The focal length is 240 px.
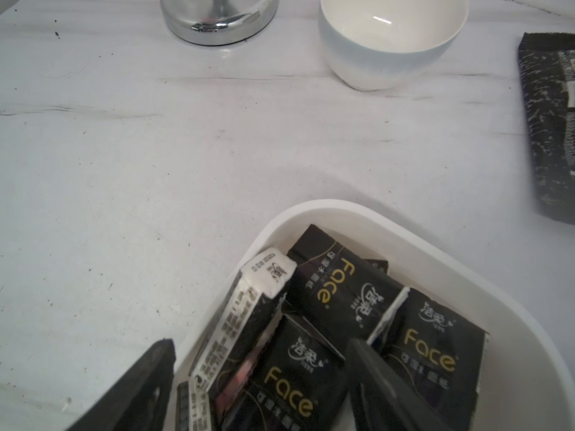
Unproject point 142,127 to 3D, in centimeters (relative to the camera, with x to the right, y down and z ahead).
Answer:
(-15.3, -8.6, 23.8)

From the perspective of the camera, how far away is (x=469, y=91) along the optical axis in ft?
0.90

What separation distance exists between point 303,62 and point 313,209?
207 mm

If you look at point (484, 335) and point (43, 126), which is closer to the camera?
point (484, 335)

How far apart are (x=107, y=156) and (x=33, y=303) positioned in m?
0.14

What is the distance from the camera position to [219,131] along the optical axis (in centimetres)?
24.1

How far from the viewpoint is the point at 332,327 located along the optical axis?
13.1 centimetres

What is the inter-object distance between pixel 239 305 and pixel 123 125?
0.23m

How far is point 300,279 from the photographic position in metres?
0.14

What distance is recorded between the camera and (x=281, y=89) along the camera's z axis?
0.27 m

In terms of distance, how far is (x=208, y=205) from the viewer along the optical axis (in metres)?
0.21

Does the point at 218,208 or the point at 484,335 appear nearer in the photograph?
the point at 484,335

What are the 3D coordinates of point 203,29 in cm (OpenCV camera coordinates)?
(-10.2, -20.8, 28.1)

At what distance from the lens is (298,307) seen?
0.457 ft

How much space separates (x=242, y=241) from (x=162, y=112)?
0.529 ft

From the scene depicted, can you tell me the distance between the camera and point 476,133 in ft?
0.84

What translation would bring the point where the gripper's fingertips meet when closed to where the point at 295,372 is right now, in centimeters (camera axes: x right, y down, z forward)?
(1.4, 2.6, 3.3)

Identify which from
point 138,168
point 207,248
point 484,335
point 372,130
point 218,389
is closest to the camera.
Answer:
point 218,389

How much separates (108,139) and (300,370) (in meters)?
0.26

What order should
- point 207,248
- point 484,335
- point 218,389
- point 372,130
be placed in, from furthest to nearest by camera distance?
point 372,130 → point 207,248 → point 484,335 → point 218,389

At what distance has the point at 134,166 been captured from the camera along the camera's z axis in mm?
222

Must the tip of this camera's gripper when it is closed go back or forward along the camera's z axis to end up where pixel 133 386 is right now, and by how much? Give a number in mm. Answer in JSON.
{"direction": "back", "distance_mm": 30}

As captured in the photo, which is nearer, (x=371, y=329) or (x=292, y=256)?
(x=371, y=329)

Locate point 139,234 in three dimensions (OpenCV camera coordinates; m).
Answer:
(-0.131, 0.016, 0.199)

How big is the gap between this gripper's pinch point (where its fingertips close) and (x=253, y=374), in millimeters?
45

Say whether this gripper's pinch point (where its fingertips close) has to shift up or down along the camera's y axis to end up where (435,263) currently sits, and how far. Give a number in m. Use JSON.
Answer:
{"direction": "up", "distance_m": 0.025}

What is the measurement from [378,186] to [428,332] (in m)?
0.12
